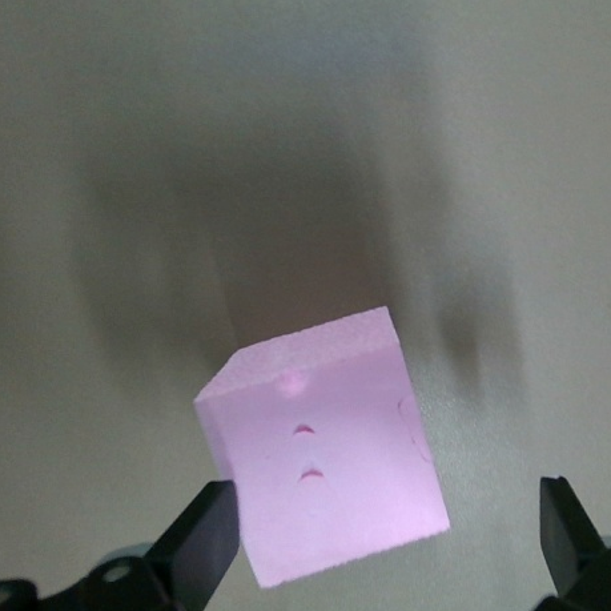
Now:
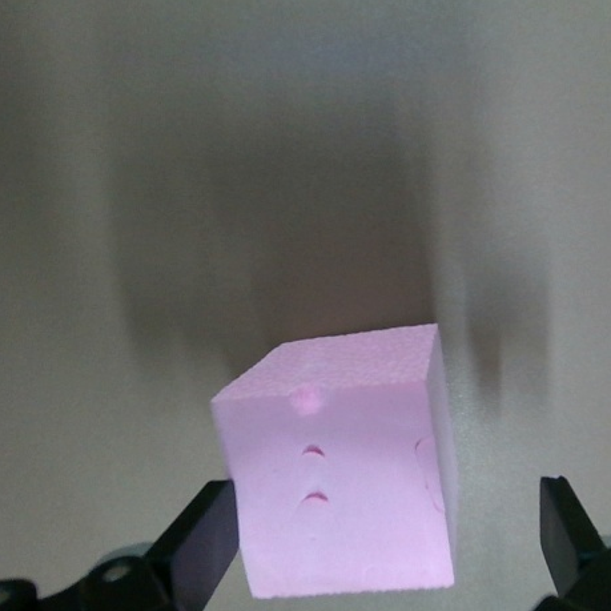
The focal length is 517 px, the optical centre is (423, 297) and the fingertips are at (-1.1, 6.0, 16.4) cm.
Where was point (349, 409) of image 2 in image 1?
[332, 383]
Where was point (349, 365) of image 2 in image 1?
[320, 348]
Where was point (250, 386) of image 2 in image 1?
[230, 382]
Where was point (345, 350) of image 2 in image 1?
[308, 340]
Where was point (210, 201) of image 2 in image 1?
[171, 210]
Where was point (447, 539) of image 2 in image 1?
[438, 486]
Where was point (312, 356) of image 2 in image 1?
[277, 351]
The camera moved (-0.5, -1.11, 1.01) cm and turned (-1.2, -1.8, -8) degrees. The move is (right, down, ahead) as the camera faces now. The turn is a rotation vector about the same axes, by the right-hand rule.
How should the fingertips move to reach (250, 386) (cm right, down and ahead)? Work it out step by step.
Match in image 1: (230, 382)
Lens distortion: small
Without the rotation = (230, 382) rotated by (1.2, 1.8, 8) degrees = (240, 344)
Shift in y = 344 − 386 = -42 px
Pixels from centre = 344 − 297 = 47 px
Depth = (focal length × move down − pixels from centre × move ahead) / shift = (517 × (-1.11) − 47 × 1.01) / (-42) = (-573.87 − 47.47) / (-42) = -621.34 / (-42) = 14.8 cm
Right of the camera = (x − centre x) × depth / focal length = (250 − 423) × 14.8 / 517 = -5.0 cm
Down from the camera = (y − centre y) × depth / focal length = (386 − 297) × 14.8 / 517 = 2.5 cm
From the fingertips = (right, down, depth) − fingertips = (-5.0, 2.5, 14.8) − (-1.1, 6.0, 16.4) = (-3.9, -3.5, -1.6) cm
Would the fingertips close on that exact spot? no
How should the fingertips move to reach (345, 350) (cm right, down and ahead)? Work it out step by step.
Match in image 1: (308, 340)
Lens distortion: small
Without the rotation = (308, 340) rotated by (1.2, 1.8, 8) degrees = (321, 314)
Shift in y = 314 − 350 = -36 px
Pixels from centre = 314 − 297 = 17 px
Depth = (focal length × move down − pixels from centre × move ahead) / shift = (517 × (-1.11) − 17 × 1.01) / (-36) = (-573.87 − 17.17) / (-36) = -591.04 / (-36) = 16.4 cm
Right of the camera = (x − centre x) × depth / focal length = (345 − 423) × 16.4 / 517 = -2.5 cm
Down from the camera = (y − centre y) × depth / focal length = (350 − 297) × 16.4 / 517 = 1.7 cm
From the fingertips = (right, down, depth) − fingertips = (-2.5, 1.7, 16.4) − (-1.1, 6.0, 16.4) = (-1.4, -4.3, 0.0) cm
Would the fingertips close on that exact spot? no
